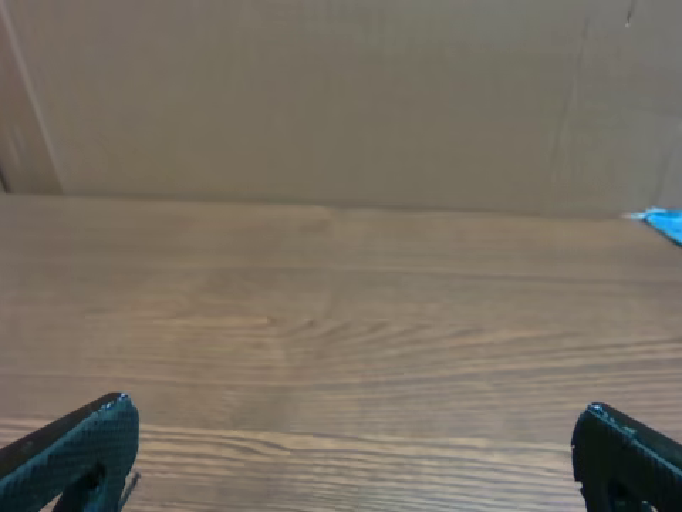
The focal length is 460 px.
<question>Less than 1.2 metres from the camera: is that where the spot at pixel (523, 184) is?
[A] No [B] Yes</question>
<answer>B</answer>
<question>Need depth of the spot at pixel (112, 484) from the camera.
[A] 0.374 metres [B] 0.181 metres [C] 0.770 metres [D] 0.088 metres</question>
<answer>D</answer>
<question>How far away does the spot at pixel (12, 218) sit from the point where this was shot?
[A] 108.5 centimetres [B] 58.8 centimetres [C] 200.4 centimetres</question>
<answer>B</answer>
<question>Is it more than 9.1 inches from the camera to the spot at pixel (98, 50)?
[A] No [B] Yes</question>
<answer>B</answer>
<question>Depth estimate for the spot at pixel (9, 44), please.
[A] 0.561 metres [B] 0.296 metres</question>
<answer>A</answer>
